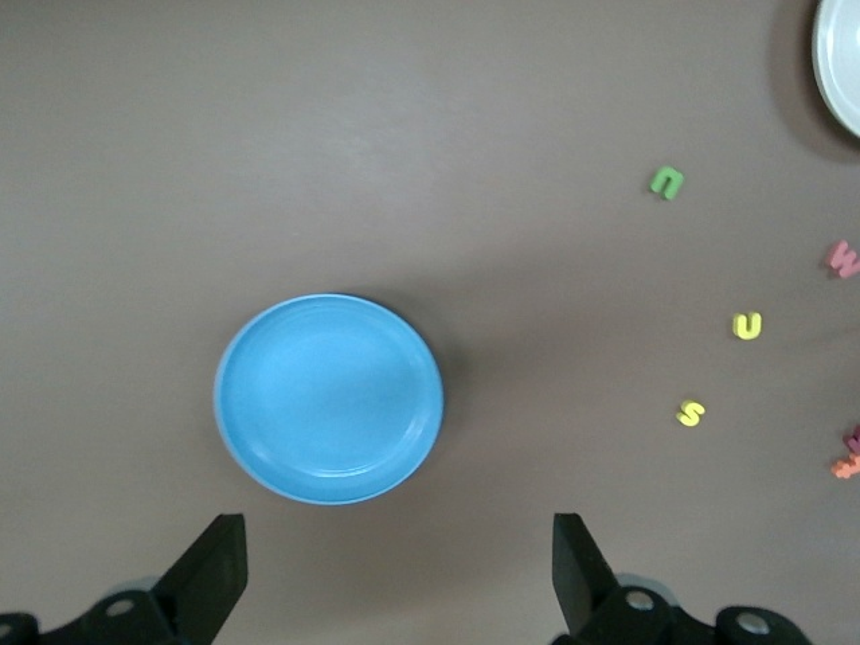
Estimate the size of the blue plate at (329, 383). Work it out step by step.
Physical span ~ 19.9 cm
Edge pixels: (214, 399), (442, 399)
Span in the image = 442 - 214 = 228 px
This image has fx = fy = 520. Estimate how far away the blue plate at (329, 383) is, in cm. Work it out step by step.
Distance = focal length * physical span / span in the image = 520 * 19.9 / 228 = 45.4 cm
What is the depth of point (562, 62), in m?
0.433
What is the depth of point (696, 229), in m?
0.474
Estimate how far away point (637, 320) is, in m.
0.490
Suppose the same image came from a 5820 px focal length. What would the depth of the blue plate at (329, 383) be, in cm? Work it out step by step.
Distance = focal length * physical span / span in the image = 5820 * 19.9 / 228 = 508.0 cm
